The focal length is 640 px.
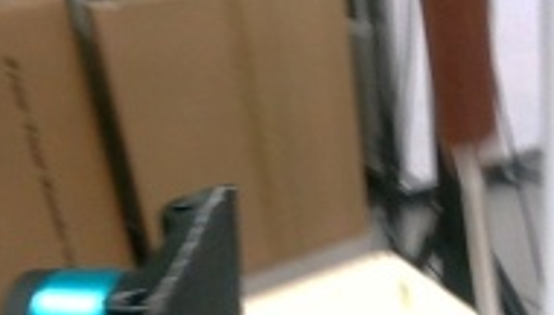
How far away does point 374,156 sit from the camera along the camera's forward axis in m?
2.404

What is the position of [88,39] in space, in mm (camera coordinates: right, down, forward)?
(-502, -317, 1825)

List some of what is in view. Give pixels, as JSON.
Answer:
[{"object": "handle", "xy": [450, 1]}]

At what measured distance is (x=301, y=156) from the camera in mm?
2079

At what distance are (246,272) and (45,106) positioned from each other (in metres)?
0.828

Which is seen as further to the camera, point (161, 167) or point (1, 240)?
point (161, 167)

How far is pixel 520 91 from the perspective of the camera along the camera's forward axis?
2.323m

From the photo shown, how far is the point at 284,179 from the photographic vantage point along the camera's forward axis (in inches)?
81.62

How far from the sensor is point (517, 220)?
2209mm

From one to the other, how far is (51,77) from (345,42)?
90.0 centimetres

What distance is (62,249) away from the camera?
1.650 meters

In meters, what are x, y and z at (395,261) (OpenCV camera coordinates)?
(0.143, 0.124, 0.744)

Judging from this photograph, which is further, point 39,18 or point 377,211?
point 377,211

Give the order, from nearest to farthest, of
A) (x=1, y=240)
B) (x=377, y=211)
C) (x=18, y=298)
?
(x=18, y=298) < (x=1, y=240) < (x=377, y=211)

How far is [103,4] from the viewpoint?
177.4 centimetres

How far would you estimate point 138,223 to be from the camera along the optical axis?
193.6 cm

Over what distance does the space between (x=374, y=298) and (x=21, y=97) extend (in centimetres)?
113.9

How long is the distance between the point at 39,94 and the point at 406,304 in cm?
121.4
